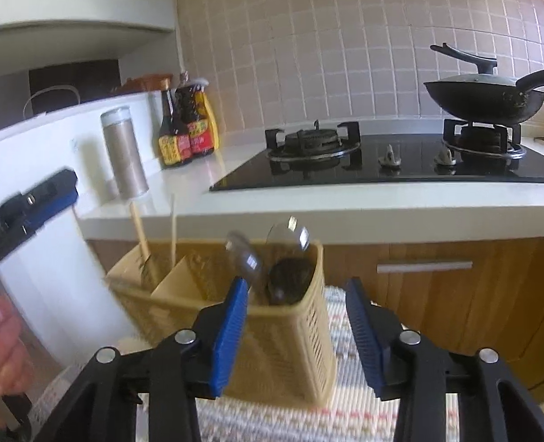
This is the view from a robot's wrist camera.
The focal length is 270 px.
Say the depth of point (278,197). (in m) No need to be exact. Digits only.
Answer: 0.39
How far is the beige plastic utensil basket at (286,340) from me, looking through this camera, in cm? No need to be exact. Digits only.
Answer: 15
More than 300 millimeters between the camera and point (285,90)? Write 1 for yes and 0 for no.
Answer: 1
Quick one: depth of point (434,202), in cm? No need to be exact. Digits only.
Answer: 29
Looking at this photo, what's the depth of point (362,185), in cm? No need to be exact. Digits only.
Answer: 38
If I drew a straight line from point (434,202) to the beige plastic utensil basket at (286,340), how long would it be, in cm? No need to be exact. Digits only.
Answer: 25
